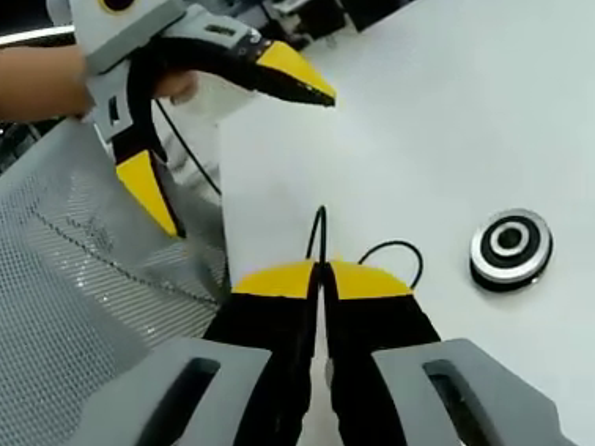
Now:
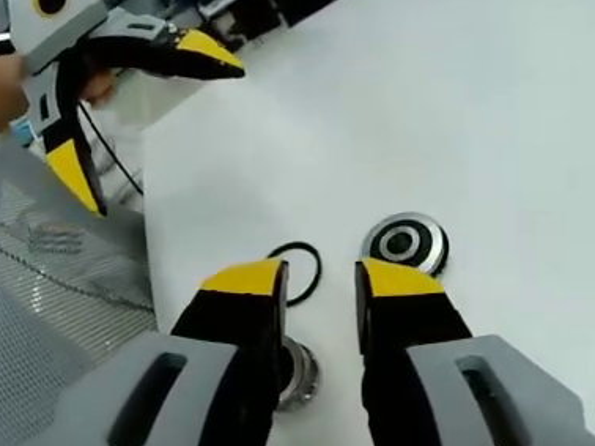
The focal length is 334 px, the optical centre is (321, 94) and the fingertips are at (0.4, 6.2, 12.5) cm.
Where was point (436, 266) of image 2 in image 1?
[539, 266]
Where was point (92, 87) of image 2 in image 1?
[167, 86]
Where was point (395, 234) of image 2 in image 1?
[506, 229]
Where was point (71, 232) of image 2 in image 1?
[141, 225]
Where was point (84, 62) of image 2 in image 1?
[158, 61]
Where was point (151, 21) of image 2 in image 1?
[232, 24]
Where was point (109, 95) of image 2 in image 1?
[188, 94]
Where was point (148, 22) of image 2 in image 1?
[229, 26]
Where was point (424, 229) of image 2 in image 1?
[533, 226]
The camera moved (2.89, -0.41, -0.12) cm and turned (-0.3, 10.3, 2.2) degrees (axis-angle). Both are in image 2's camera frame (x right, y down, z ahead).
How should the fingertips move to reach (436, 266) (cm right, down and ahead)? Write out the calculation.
Match in image 1: (539, 266)
Lens distortion: too large to triangulate
Estimated depth ≈ 13.1 cm
Right of the camera ≈ 5.2 cm
Down from the camera ≈ 7.8 cm
Offset = (right, down, depth) − fingertips = (5.2, 7.8, 13.1) − (0.4, 6.2, 12.5) = (4.8, 1.6, 0.6) cm
Would the fingertips close on that exact spot? maybe
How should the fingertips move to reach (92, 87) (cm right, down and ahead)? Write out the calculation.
Match in image 1: (167, 86)
Lens distortion: too large to triangulate
Estimated depth ≈ 22.4 cm
Right of the camera ≈ -18.6 cm
Down from the camera ≈ -0.5 cm
Offset = (right, down, depth) − fingertips = (-18.6, -0.5, 22.4) − (0.4, 6.2, 12.5) = (-19.0, -6.7, 9.9) cm
Would the fingertips close on that exact spot? no
